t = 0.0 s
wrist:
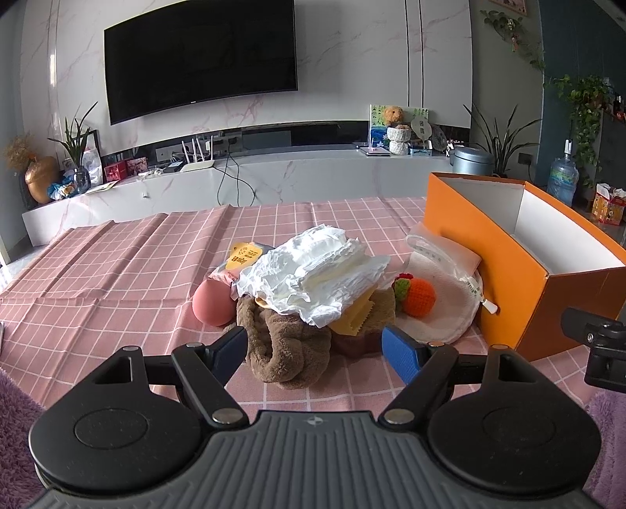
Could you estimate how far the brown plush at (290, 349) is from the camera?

212mm

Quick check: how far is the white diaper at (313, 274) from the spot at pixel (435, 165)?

1624mm

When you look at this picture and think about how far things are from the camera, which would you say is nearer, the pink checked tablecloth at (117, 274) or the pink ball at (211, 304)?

The pink ball

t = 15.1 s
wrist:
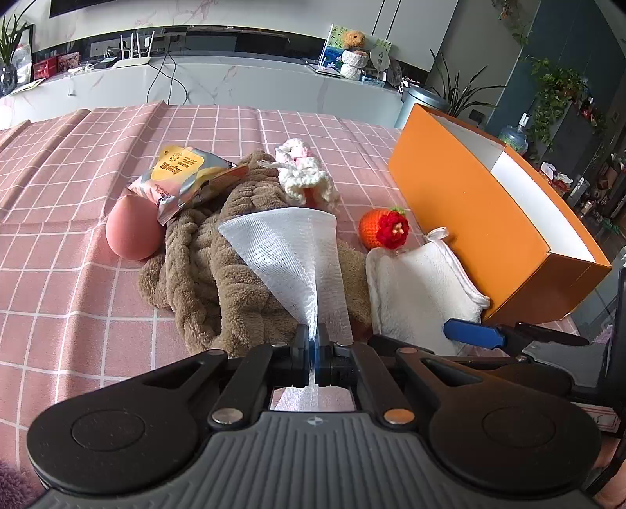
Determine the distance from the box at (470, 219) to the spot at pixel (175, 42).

1675mm

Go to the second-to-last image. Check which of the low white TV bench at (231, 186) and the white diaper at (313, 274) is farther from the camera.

The low white TV bench

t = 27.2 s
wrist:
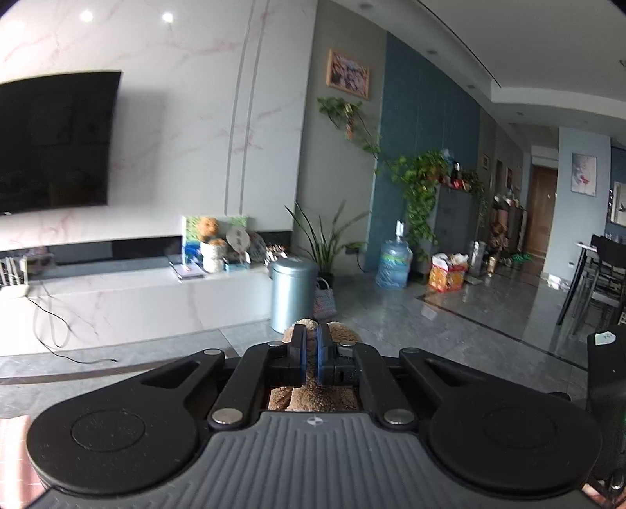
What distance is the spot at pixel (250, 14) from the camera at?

1336mm

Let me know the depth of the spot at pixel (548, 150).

4462mm

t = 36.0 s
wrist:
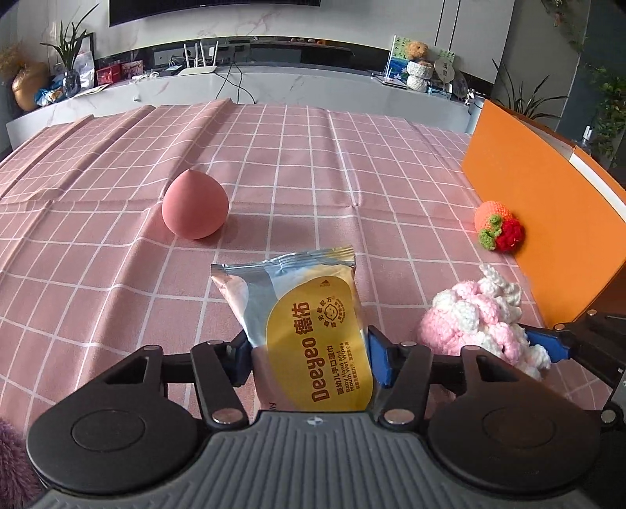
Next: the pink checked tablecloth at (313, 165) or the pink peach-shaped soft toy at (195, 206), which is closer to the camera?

The pink peach-shaped soft toy

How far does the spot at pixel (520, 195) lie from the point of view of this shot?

245mm

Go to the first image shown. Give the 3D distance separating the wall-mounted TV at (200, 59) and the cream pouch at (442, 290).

1710mm

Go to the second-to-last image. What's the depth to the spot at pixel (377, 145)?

2285mm

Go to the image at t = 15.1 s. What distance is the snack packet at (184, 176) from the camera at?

224mm

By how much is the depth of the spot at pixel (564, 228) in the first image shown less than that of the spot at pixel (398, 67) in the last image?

1034mm

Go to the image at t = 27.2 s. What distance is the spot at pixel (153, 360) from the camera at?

1172mm

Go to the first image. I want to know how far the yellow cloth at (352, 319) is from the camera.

260mm

